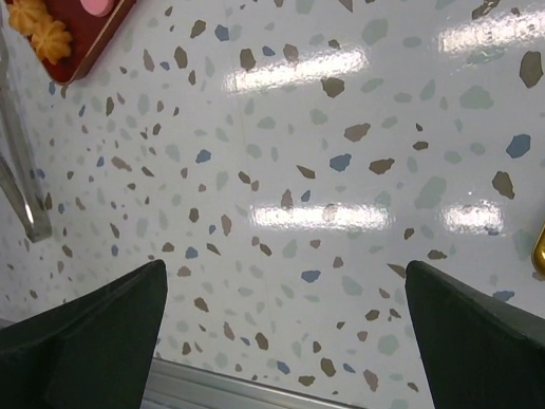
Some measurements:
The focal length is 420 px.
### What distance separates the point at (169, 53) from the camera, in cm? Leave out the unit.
38.1

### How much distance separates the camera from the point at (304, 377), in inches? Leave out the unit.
15.2

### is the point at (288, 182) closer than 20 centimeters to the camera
no

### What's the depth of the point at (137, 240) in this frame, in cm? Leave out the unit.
46.5

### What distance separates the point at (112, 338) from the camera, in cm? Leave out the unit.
10.4

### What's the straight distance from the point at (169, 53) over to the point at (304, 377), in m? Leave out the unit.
0.324

